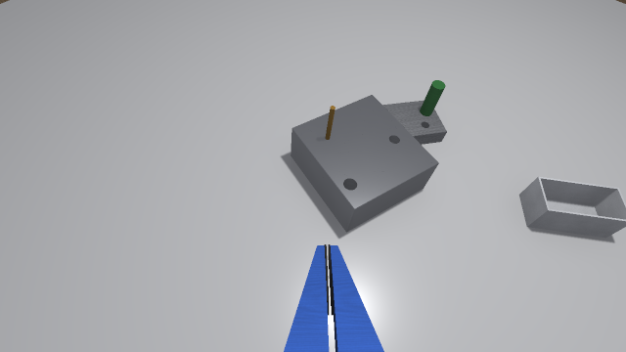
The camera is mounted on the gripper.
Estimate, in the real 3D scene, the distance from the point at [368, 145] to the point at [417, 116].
Approximately 11.2 cm.

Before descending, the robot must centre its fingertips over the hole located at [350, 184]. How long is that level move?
Approximately 13.0 cm.

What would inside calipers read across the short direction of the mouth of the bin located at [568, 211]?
Approximately 3.9 cm.

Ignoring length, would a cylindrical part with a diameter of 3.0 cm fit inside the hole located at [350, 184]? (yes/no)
No.

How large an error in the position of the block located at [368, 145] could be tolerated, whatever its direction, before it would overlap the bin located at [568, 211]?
Approximately 11.6 cm.

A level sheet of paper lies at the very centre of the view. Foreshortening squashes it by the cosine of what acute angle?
Approximately 34 degrees.

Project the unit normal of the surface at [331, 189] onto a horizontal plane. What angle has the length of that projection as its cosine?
Approximately 1 degree.

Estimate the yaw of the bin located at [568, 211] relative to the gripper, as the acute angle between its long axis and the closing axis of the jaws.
Approximately 7 degrees.

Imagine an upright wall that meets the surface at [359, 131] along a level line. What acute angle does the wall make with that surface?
Approximately 90 degrees.

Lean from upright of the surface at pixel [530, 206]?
Approximately 0 degrees.

